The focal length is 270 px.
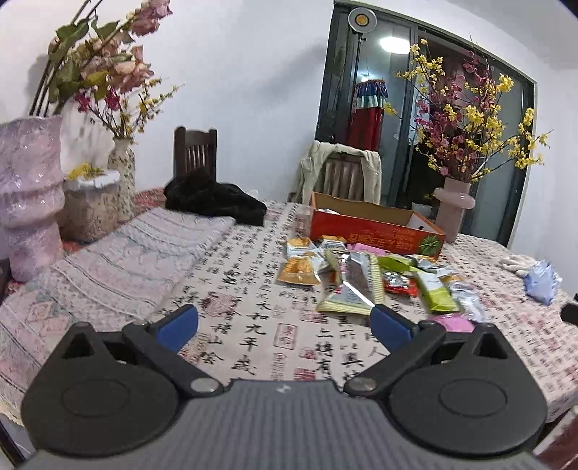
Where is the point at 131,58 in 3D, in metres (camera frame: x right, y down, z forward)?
(-0.226, -0.268, 0.283)

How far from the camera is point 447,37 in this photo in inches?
63.20

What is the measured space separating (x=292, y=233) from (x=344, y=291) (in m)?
0.282

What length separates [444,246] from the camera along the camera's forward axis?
687 mm

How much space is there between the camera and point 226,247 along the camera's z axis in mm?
494

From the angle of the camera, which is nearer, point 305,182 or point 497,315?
point 497,315

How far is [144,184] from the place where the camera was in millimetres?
805

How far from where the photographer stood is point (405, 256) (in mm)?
558

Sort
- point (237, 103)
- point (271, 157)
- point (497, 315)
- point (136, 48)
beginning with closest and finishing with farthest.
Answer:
point (136, 48)
point (497, 315)
point (237, 103)
point (271, 157)

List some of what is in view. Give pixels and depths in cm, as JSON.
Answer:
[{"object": "tabletop", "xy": [231, 300], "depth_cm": 34.0}, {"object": "dark chair", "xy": [195, 152], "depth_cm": 112.7}, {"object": "black cloth", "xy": [217, 199], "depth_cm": 63.7}, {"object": "long silver packet", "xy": [352, 286], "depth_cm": 35.7}]

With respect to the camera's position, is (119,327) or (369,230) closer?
(119,327)

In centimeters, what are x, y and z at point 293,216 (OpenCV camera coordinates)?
(2.5, -6.4, 74.2)

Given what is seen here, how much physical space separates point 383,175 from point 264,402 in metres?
2.461

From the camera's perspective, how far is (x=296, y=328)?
307mm

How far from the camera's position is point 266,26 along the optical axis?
1593mm

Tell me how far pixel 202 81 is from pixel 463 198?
114.9 centimetres

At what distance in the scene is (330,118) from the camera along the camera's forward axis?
2.004 metres

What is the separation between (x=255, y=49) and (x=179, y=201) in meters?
1.699
